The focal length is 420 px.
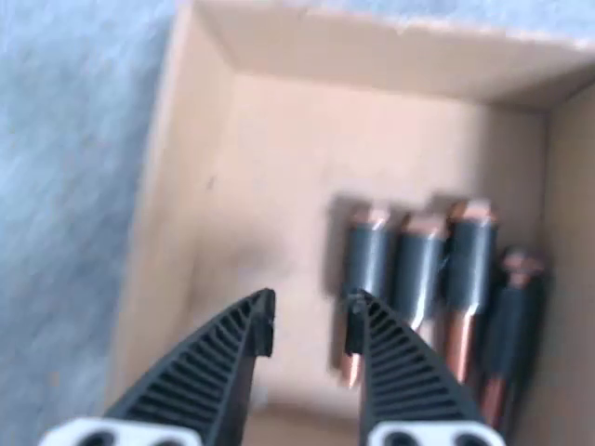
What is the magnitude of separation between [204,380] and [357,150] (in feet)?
0.398

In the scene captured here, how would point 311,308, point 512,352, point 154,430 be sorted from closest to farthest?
point 154,430
point 512,352
point 311,308

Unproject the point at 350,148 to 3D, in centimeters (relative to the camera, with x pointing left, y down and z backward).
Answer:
(-1.8, -3.3, -18.2)

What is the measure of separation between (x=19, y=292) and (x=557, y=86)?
0.789 ft

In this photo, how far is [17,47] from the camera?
0.199 meters

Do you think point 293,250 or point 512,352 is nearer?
point 512,352

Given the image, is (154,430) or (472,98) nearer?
(154,430)

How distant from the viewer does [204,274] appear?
7.15 inches

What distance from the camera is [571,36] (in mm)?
182

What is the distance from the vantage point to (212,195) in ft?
0.605

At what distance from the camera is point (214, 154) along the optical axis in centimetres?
18.2

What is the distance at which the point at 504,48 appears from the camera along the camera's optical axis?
0.455 ft

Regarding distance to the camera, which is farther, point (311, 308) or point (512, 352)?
point (311, 308)

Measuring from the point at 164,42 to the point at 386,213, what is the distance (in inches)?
5.09

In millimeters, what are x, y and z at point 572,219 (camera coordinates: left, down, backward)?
(-95, -1, -152)

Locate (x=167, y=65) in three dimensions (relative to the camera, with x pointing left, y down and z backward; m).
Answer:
(0.047, -0.053, -0.141)

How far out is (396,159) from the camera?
18.0 cm

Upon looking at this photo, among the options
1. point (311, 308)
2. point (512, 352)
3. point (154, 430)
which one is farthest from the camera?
point (311, 308)

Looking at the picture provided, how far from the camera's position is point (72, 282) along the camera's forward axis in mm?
189

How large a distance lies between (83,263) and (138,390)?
12.7cm

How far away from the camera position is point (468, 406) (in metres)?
0.086

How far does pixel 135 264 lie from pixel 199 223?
47 millimetres

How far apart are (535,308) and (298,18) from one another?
134 millimetres
